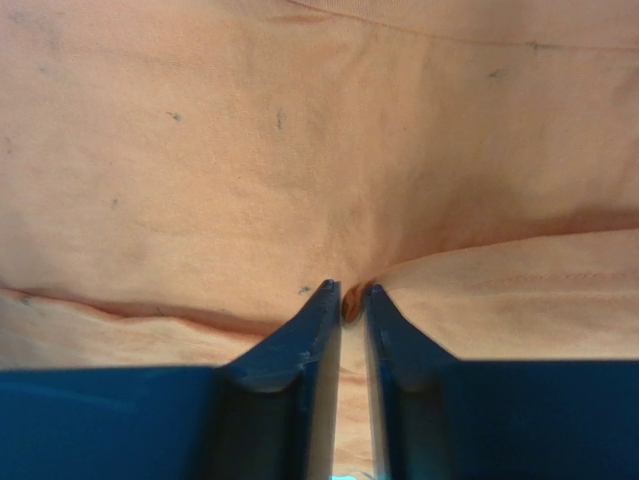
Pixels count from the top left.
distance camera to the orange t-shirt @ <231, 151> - 171 mm
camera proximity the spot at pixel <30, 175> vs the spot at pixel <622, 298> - the spot at pixel <622, 298>
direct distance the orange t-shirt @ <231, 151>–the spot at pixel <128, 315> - 147 mm
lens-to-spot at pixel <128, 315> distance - 265 mm
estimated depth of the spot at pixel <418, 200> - 155 mm
